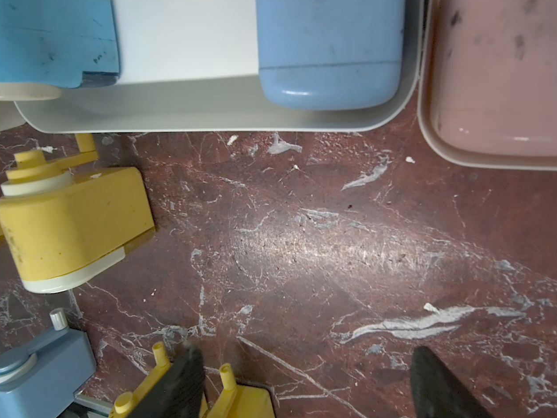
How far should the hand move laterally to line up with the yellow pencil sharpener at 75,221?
Left 15.4 centimetres
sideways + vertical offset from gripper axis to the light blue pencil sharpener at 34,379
Left 26.7 centimetres and down 19.5 centimetres
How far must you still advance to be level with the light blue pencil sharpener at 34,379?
11.9 centimetres
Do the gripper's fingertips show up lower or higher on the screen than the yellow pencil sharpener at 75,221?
Lower
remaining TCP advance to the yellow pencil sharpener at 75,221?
10.5 centimetres
